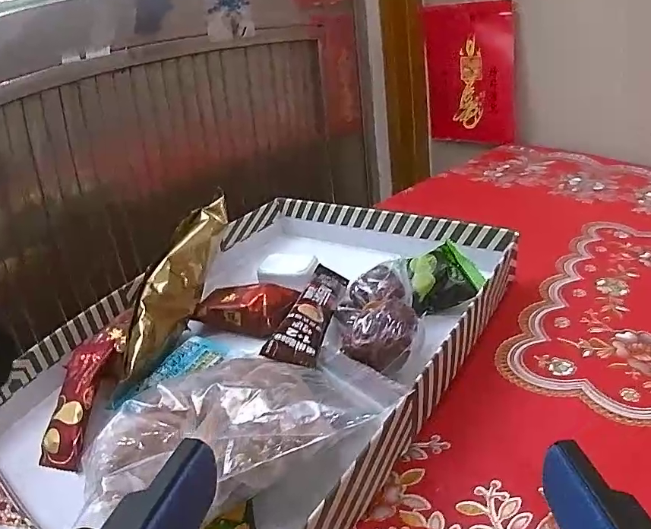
Q1. Is it the point at (623,350) or the point at (26,289) that's farther from the camera? Answer in a sentence.
A1. Looking at the point at (623,350) and the point at (26,289), the one further back is the point at (26,289).

Q2. Is it the point at (80,463) or the point at (189,349) that's farther from the camera? Answer in a sentence.
A2. Looking at the point at (80,463) and the point at (189,349), the one further back is the point at (189,349).

Q3. Is it the point at (194,447) or the point at (560,223) that's farther from the camera? Answer in a sentence.
A3. Looking at the point at (194,447) and the point at (560,223), the one further back is the point at (560,223).

Q4. What is the distance between the camera and the point at (418,414)? No need to be exact. Answer in a sentence.
A4. The depth of the point at (418,414) is 0.20 metres.

